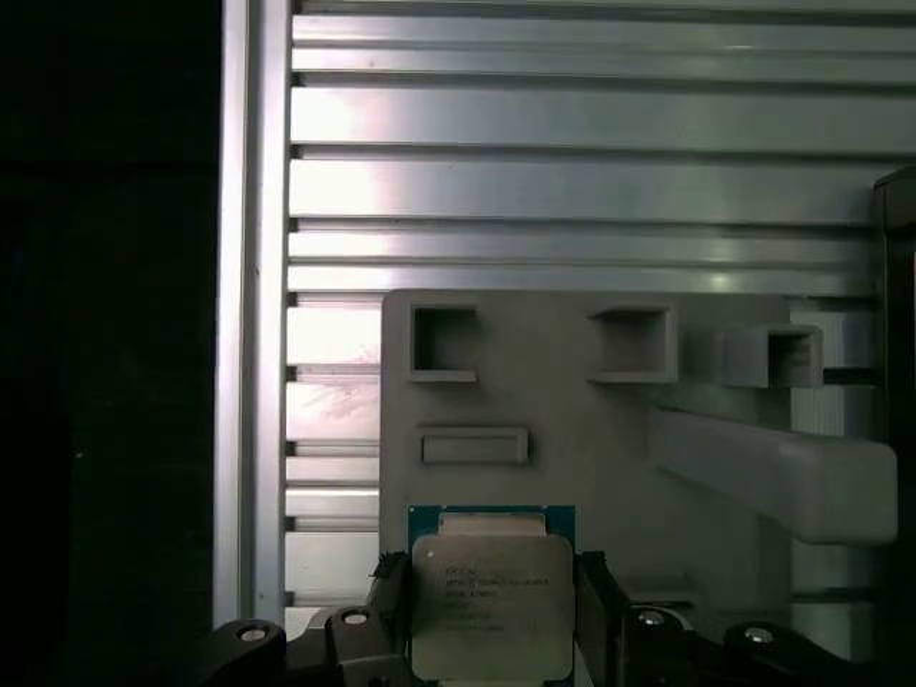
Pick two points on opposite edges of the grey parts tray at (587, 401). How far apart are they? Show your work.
Actual span: about 21.3 cm
Edge pixels: (381, 457), (893, 468)
Apparent span = sqrt((893 - 381)^2 + (468 - 457)^2) = 512 px
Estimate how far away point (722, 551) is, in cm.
29.8
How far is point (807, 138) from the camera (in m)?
0.309
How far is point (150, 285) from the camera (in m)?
1.125
